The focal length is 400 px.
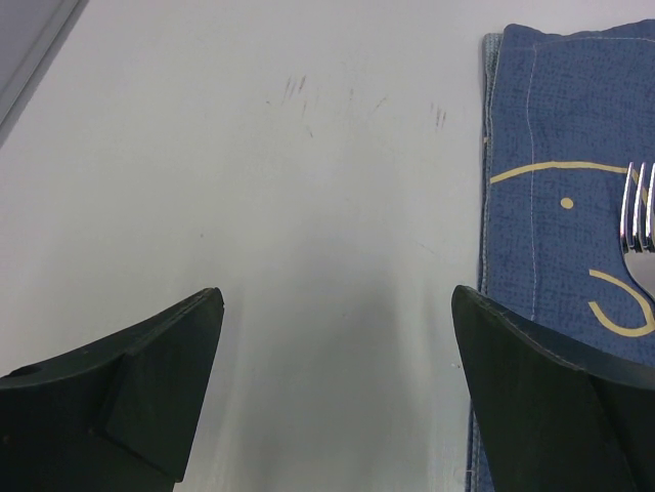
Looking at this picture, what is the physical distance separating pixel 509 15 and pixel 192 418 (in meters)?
0.314

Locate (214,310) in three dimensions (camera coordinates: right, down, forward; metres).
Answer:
(-0.042, 0.023, 0.143)

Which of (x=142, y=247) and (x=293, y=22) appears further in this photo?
(x=293, y=22)

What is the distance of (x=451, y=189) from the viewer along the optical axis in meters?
0.218

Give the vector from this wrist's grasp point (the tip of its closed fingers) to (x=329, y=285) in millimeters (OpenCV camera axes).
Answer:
(-3, 0, 47)

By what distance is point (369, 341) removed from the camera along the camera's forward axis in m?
0.184

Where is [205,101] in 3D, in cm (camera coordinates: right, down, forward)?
(-7.9, -9.0, 24.7)

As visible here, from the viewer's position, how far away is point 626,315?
186 mm

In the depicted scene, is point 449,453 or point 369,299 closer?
point 449,453

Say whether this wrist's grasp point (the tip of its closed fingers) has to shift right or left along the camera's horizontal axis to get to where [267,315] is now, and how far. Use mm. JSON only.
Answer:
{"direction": "left", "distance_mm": 32}

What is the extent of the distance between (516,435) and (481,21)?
0.278 metres

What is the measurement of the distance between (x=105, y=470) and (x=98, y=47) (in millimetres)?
287

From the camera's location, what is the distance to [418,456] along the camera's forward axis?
0.164 metres

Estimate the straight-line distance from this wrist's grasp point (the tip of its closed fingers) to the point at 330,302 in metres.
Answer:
0.044

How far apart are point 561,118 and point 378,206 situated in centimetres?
12.4

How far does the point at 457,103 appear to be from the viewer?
9.62 inches

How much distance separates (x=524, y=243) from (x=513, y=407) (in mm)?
124

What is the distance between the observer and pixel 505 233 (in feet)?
0.669

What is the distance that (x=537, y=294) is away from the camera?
19.1 centimetres

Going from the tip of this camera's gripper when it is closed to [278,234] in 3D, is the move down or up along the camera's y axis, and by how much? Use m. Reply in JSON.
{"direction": "up", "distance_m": 0.026}

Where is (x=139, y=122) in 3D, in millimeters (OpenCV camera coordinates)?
(-117, -75, 241)

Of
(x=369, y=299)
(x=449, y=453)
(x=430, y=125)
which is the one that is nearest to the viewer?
(x=449, y=453)

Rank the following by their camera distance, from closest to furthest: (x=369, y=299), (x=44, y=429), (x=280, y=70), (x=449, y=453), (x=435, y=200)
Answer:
1. (x=44, y=429)
2. (x=449, y=453)
3. (x=369, y=299)
4. (x=435, y=200)
5. (x=280, y=70)

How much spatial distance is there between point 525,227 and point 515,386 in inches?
5.14

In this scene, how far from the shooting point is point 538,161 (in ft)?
0.727

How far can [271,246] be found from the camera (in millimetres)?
205
